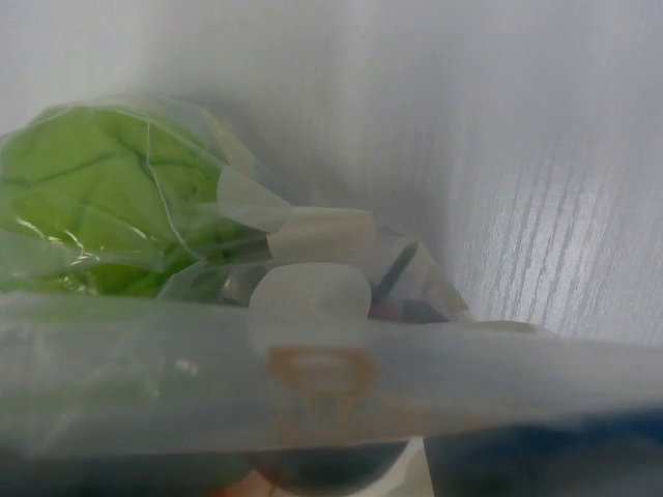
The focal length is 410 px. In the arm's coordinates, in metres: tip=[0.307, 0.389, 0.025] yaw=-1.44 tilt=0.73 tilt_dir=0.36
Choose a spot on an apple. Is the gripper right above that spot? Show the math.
Apple: at (94, 198)
Spot straight below the gripper: (325, 300)
Offset right in the picture ≈ -0.055 m
Offset up in the picture ≈ 0.041 m
Picture right, in the arm's axes = (cos(yaw), sin(yaw)) = (cos(-1.44), sin(-1.44)) = (0.130, -0.991)
Picture up, in the arm's axes = (-sin(yaw), cos(yaw)) = (0.991, 0.130)
Move = offset right × picture right + offset up × picture up = -0.055 × (0.130, -0.991) + 0.041 × (0.991, 0.130) = (0.033, 0.060) m
Target = tip + move = (0.307, 0.389) + (0.033, 0.060) = (0.340, 0.449) m
Length of the move = √(0.033² + 0.060²) = 0.068 m
Lined up (within 0.02 m)? 0.068 ≥ 0.02, so no
